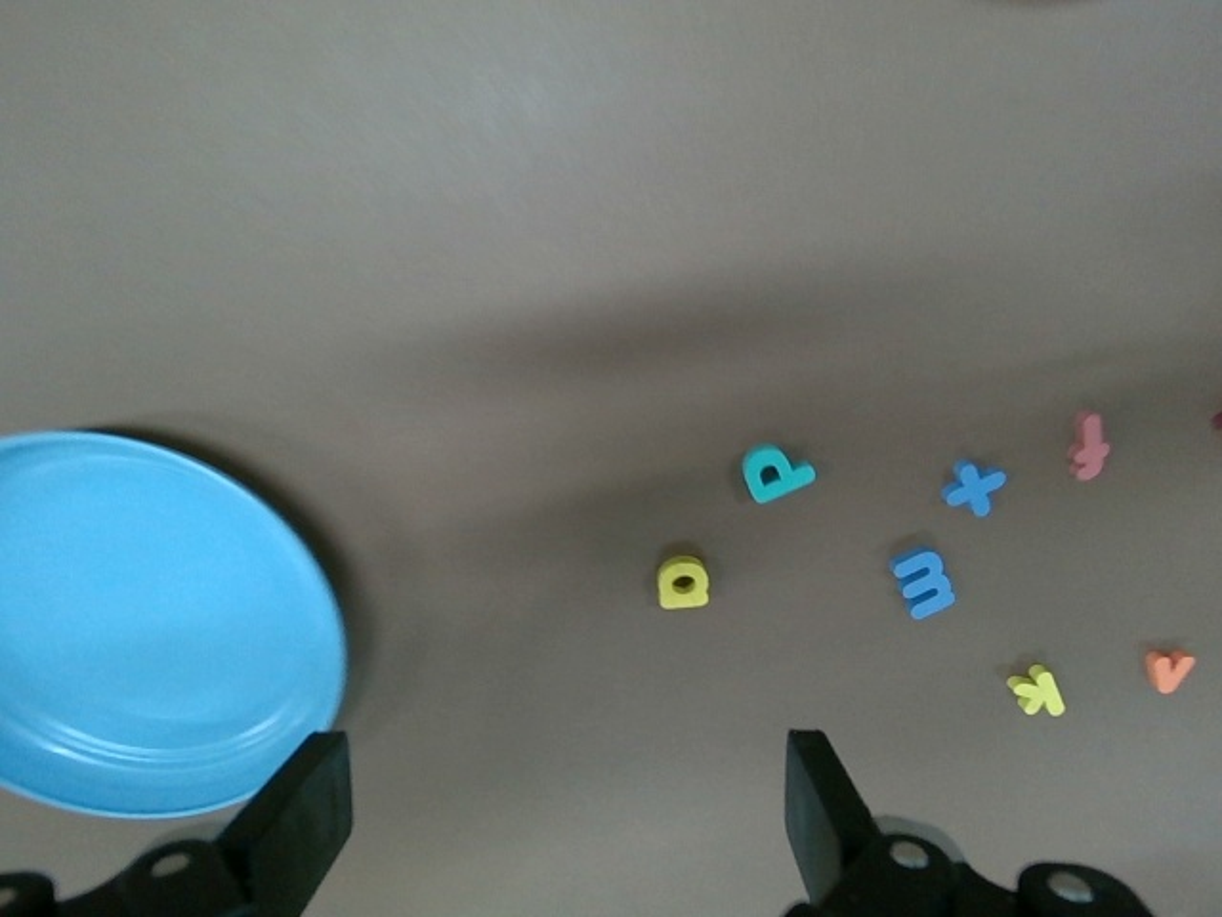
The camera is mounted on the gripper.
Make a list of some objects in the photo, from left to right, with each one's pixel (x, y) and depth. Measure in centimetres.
1. blue plate: [168, 640], 35.2 cm
2. yellow letter: [682, 581], 36.9 cm
3. teal letter: [768, 474], 35.0 cm
4. blue letter m: [925, 585], 37.2 cm
5. blue plus sign: [972, 488], 35.6 cm

